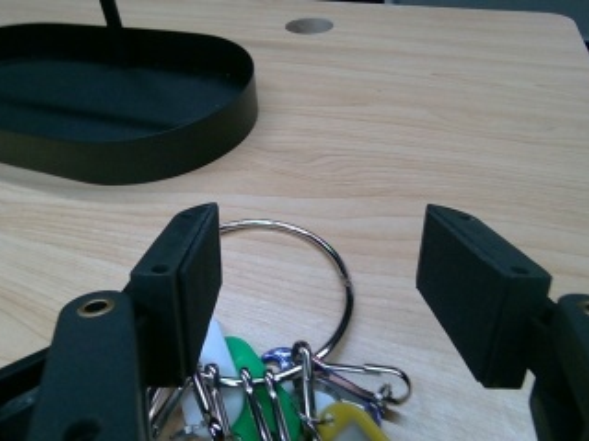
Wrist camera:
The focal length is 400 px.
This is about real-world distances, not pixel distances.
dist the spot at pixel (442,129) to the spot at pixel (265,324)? Around 0.180 meters
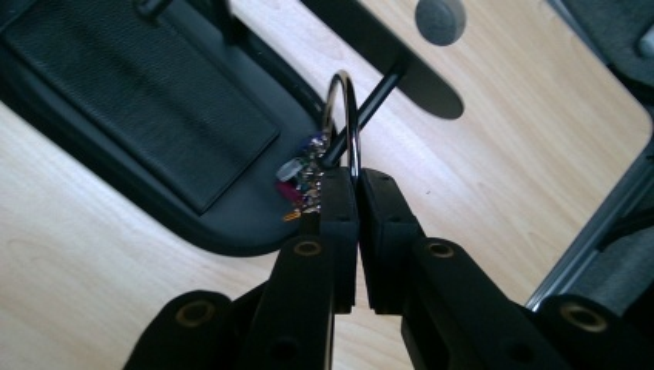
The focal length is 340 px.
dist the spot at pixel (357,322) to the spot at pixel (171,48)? Around 0.286 meters
